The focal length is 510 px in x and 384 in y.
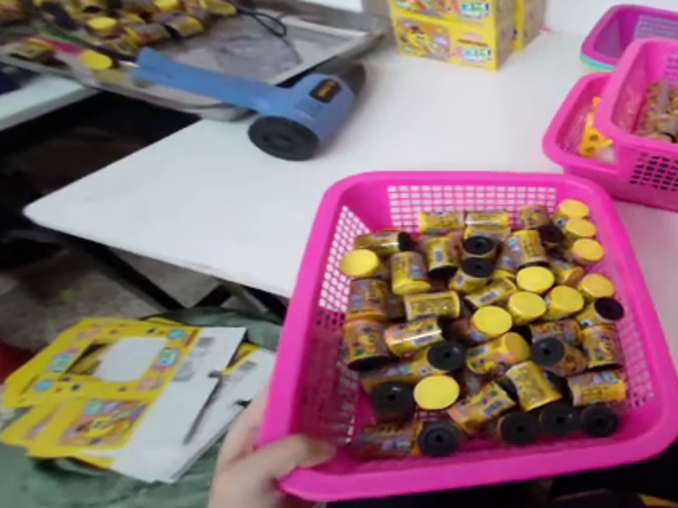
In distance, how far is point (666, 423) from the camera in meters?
0.291

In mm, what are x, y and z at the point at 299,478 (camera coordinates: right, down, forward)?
(-18, 171, 340)

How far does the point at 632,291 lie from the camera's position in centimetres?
36.8

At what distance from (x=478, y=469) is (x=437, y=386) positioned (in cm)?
9.1

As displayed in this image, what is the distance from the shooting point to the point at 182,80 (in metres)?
0.686

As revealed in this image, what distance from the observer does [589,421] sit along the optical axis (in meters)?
0.346

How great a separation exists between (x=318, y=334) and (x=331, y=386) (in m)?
0.049

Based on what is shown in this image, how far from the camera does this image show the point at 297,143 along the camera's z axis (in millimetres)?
682

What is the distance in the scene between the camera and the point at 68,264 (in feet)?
5.679

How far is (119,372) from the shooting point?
1.087 metres

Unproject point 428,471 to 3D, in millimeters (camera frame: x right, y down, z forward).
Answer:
(51, 175, 324)

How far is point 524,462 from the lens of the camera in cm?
30.5

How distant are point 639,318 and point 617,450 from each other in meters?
0.129

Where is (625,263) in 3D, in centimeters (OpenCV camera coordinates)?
(22.8, 1.2, 38.6)

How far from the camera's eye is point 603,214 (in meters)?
0.435
